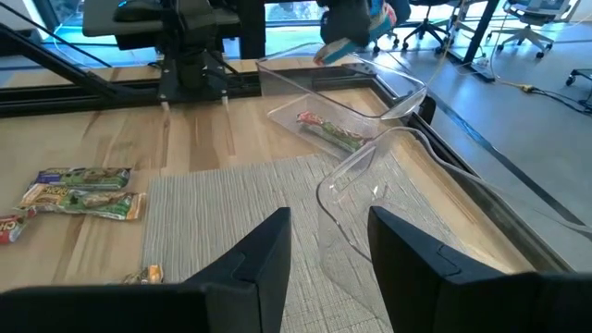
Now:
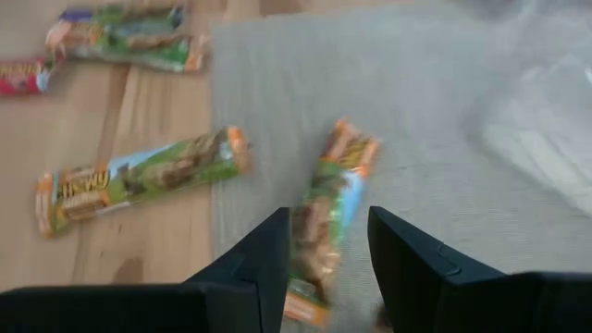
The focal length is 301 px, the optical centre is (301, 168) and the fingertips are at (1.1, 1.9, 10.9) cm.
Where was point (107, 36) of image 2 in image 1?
[70, 196]
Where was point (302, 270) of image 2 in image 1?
out of view
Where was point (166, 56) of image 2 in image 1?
[113, 210]
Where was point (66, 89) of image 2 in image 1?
[30, 238]
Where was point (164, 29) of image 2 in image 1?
[113, 189]
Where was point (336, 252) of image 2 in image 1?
out of view
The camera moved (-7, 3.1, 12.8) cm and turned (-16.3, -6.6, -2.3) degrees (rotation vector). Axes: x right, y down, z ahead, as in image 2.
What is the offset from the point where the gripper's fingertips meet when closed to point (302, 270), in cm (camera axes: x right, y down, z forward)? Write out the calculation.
In image 1: out of view, so can't triangulate
Estimated depth: about 15.1 cm
Right of the camera = (x - centre x) * depth / focal length = (302 - 301) * 15.1 / 301 = 0.1 cm
Down from the camera = (y - centre y) * depth / focal length = (270 - 168) * 15.1 / 301 = 5.1 cm
From the fingertips = (right, down, depth) - fingertips = (0.1, 5.1, 15.1) - (1.1, 1.9, 10.9) = (-1.0, 3.2, 4.2) cm
Between the fingers? no
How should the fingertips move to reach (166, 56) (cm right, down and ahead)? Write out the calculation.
In image 1: (113, 210)
Lens distortion: small
Without the rotation = (113, 210) rotated by (16.3, 6.6, 2.3) degrees = (158, 117)
Parallax in y = 117 - 56 = 61 px
Pixels from centre = 117 - 168 = -51 px
Depth = (focal length * move down - pixels from centre * move ahead) / parallax = (301 * 3.1 - (-51) * 12.8) / 61 = (933.1 - (-652.8)) / 61 = 1585.9 / 61 = 26.0 cm
Right of the camera: about -11.9 cm
Down from the camera: about -9.8 cm
From the fingertips = (right, down, depth) - fingertips = (-11.9, -9.8, 26.0) - (1.1, 1.9, 10.9) = (-13.0, -11.7, 15.1) cm
Between the fingers? no
